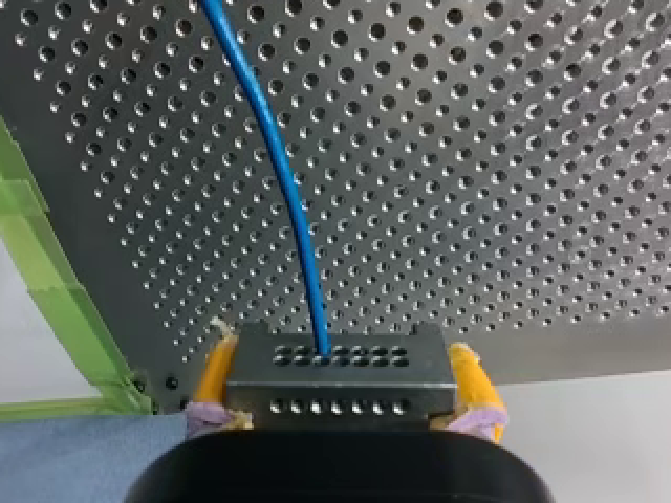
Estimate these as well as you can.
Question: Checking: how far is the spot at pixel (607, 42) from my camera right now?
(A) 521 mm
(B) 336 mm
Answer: (B) 336 mm

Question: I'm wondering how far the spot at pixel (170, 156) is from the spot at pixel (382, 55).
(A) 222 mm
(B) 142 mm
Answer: (B) 142 mm

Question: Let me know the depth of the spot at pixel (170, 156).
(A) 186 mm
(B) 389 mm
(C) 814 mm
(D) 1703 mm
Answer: (B) 389 mm

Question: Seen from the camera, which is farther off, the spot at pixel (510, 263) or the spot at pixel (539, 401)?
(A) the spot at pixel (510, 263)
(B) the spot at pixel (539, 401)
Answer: (B) the spot at pixel (539, 401)

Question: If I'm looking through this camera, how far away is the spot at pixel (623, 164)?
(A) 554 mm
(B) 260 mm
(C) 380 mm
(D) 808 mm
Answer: (C) 380 mm

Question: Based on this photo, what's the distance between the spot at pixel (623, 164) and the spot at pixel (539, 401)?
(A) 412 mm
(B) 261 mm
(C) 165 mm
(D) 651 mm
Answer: (B) 261 mm

